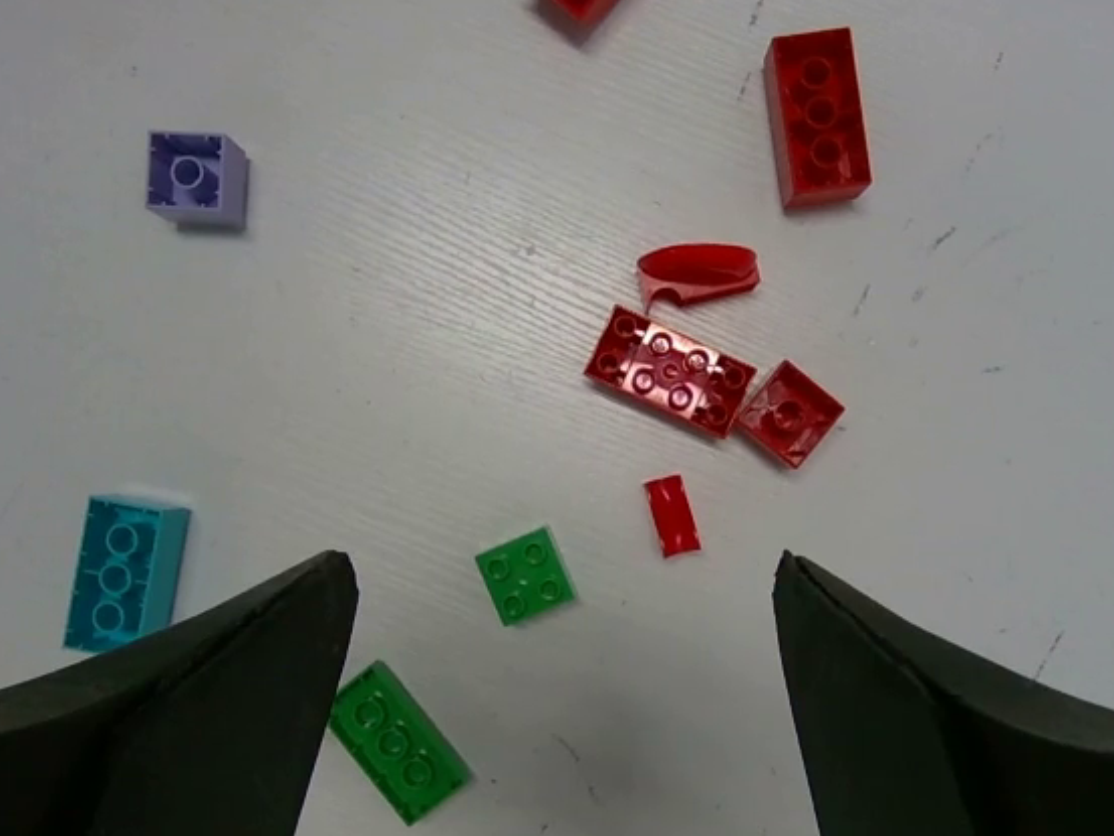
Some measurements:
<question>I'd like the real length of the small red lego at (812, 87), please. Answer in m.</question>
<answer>0.067 m.</answer>
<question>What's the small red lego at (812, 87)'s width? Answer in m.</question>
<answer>0.036 m.</answer>
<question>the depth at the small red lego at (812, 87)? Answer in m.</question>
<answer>0.314 m.</answer>
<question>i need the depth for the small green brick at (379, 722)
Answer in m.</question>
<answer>0.329 m.</answer>
